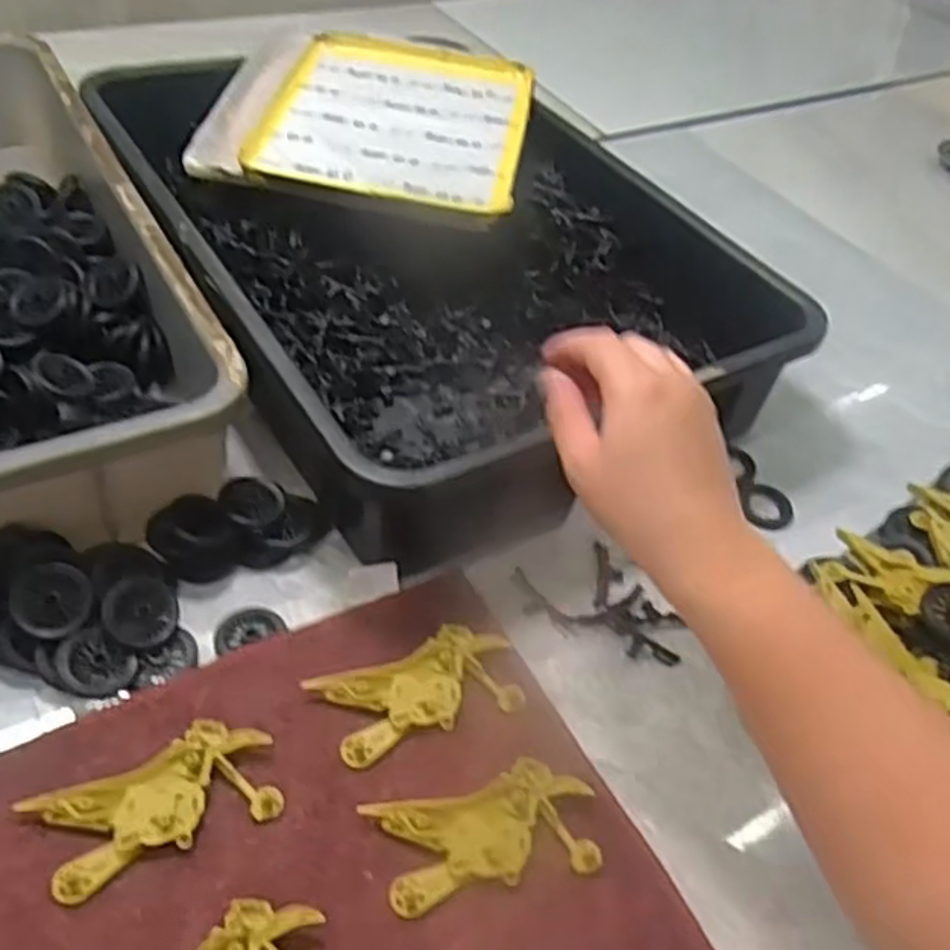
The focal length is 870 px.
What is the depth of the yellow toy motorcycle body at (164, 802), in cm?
39.7
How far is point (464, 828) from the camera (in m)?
0.40
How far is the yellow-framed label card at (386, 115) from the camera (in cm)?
71.5
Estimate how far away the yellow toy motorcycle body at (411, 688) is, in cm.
45.0
